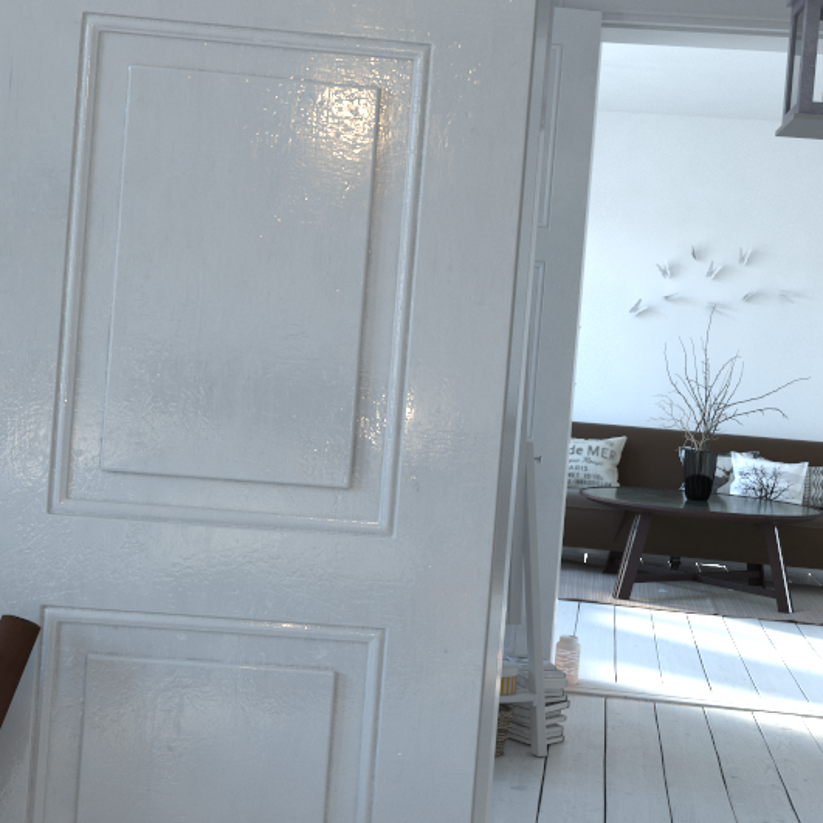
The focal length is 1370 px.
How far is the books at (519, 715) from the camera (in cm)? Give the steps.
Endpoints: (500, 715), (566, 719)
Actual span ~ 20.2 cm
Span in pixels = sqrt((566 - 500)**2 + (719 - 715)**2) = 66 px
Depth = focal length * actual span / span in pixels = 1370 * 20.2 / 66 = 419.3 cm
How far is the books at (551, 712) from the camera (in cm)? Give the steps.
Endpoints: (500, 707), (568, 701)
Actual span ~ 20.9 cm
Span in pixels = sqrt((568 - 500)**2 + (707 - 701)**2) = 68 px
Depth = focal length * actual span / span in pixels = 1370 * 20.9 / 68 = 421.1 cm
